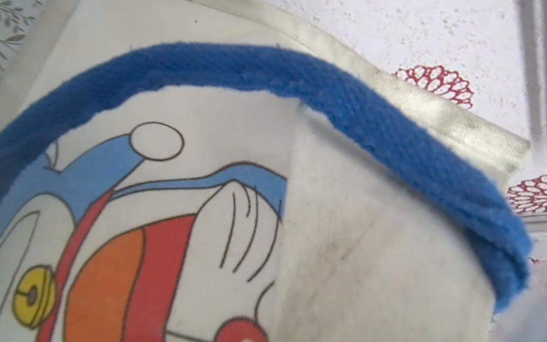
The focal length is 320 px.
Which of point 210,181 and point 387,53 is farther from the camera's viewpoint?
point 387,53

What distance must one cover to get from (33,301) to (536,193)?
33.78 inches

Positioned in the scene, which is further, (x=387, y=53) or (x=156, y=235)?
(x=387, y=53)

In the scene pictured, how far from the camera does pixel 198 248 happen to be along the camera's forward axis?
0.13 metres

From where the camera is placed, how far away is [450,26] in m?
0.40

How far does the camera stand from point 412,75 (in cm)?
47.4

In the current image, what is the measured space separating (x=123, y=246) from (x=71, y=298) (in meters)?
0.03

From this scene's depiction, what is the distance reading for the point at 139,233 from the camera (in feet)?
0.43

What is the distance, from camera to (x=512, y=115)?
505mm

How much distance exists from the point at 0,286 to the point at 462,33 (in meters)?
0.48

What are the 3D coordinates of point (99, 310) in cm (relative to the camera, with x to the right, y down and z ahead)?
(-6.7, 5.1, 12.2)

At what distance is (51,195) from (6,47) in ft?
0.58

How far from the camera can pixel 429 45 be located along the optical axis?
1.408 ft

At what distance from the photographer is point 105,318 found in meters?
0.12

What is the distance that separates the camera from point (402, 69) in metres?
0.47

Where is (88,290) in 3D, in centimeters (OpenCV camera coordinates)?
(-7.3, 4.5, 12.6)

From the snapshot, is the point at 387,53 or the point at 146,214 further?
the point at 387,53

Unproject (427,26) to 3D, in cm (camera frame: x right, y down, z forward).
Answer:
(18.9, -16.4, 40.8)

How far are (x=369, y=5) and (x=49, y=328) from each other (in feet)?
1.37

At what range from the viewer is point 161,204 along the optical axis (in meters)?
0.14

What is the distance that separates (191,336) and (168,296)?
1.7 cm
